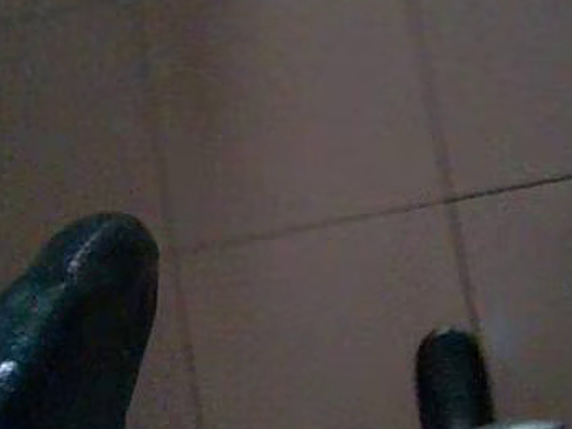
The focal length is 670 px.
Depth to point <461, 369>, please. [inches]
25.5
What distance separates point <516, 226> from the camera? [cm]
66.3
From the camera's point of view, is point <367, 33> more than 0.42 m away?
Yep.
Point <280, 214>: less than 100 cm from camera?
Yep.
